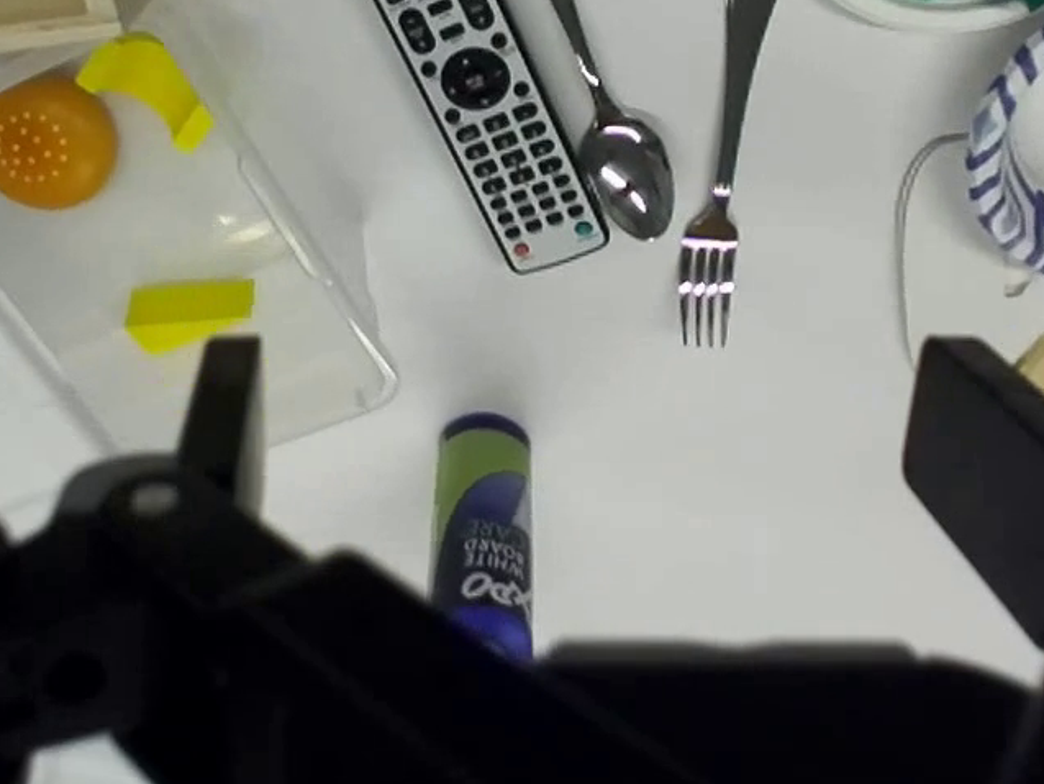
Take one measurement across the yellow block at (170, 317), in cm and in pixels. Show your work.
Real span ≈ 6.5 cm
Endpoints: (126, 319), (249, 314)
Apparent span = √((249 - 126)² + (319 - 314)²) = 123 px
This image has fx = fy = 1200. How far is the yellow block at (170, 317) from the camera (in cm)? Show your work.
Distance from the camera = focal length × real span / apparent span = 1200 × 6.5 / 123 = 63.4 cm
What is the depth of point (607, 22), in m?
0.532
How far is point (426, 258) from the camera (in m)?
0.611
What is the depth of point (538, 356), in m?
0.637
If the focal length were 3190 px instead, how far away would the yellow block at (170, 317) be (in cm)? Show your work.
Distance from the camera = focal length × real span / apparent span = 3190 × 6.5 / 123 = 168.6 cm
